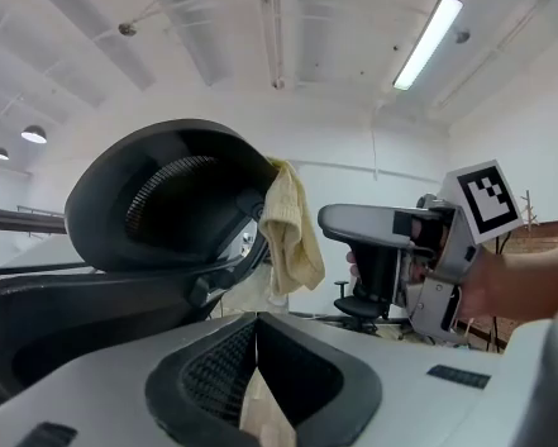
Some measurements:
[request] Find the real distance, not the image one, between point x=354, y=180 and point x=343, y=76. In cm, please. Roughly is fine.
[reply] About 159 centimeters.
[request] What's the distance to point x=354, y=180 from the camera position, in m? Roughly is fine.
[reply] Roughly 2.65 meters from the viewpoint.
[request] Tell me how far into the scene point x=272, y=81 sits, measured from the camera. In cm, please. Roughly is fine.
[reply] 257 centimeters or so.
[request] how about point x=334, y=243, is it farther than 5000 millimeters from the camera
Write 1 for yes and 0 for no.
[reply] 0
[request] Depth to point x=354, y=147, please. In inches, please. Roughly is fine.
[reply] About 105 inches.
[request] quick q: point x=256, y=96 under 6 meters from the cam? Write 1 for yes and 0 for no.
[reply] 1
